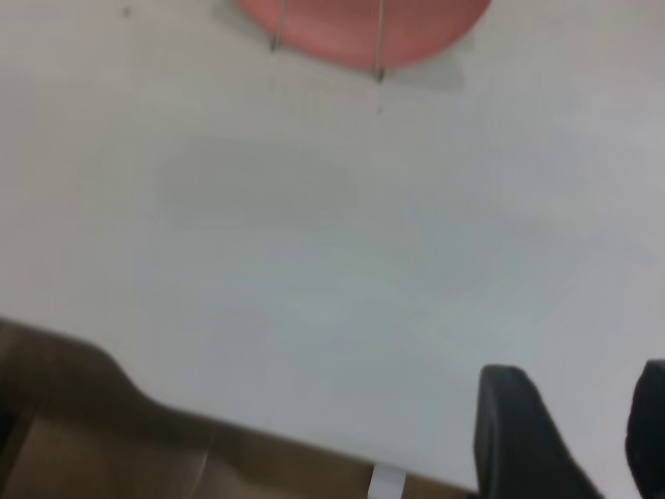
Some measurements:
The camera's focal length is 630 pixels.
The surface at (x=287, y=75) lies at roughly 48 cm from the camera.
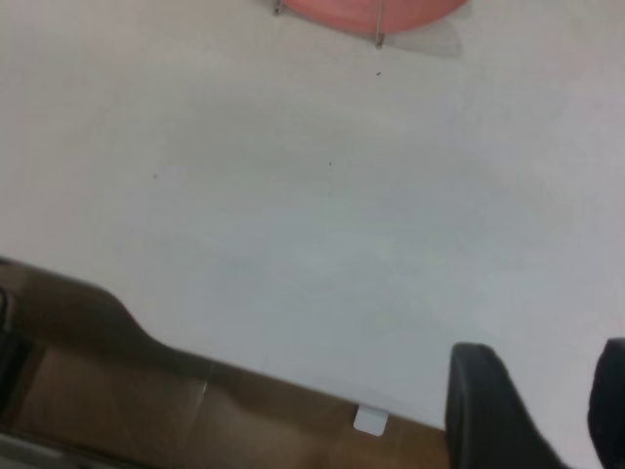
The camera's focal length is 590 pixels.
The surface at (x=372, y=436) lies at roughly 125 cm from the camera.
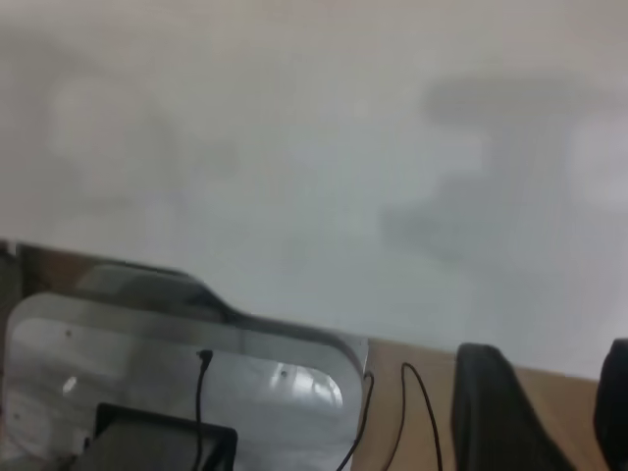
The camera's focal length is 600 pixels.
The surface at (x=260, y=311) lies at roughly 44 cm from the camera.
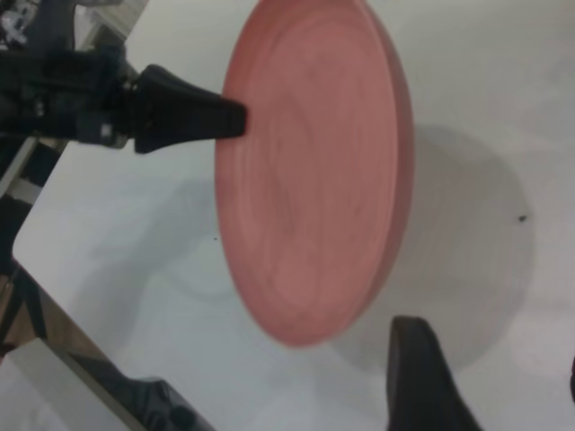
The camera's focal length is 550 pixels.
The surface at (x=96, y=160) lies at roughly 78 cm from the camera.
